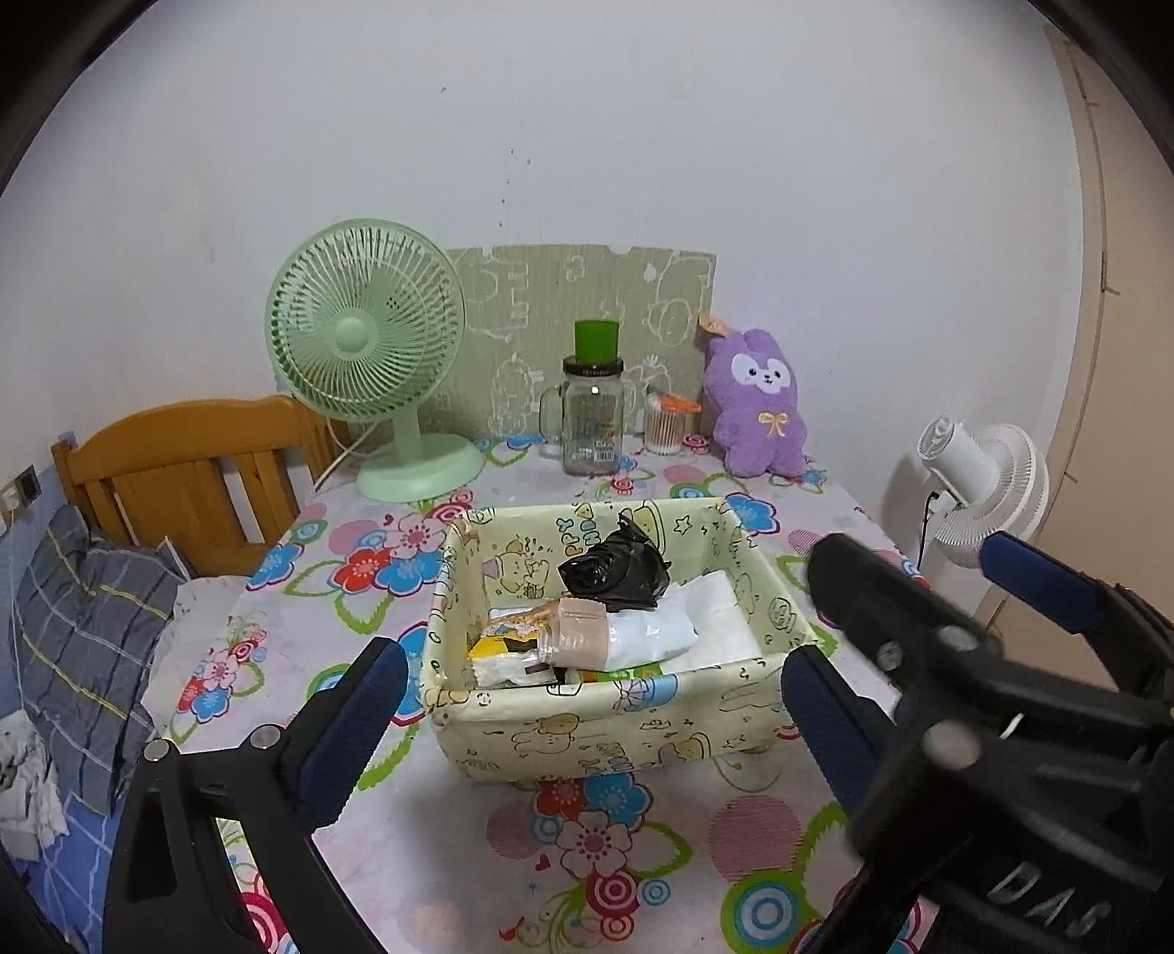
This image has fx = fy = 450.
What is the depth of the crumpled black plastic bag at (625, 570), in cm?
24.9
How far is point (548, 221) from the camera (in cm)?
52.0
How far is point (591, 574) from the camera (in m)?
0.24
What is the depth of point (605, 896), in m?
0.17
